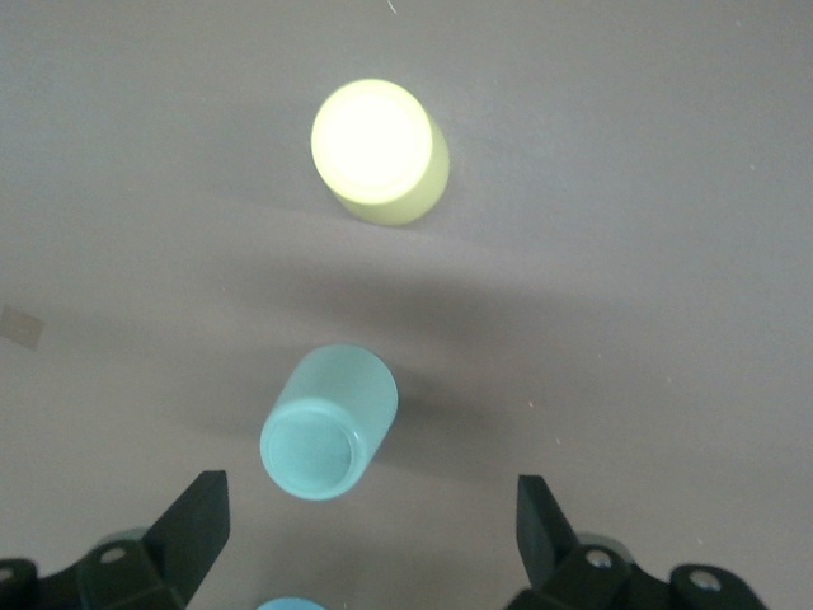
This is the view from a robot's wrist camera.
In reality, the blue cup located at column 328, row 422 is 6 centimetres wide.
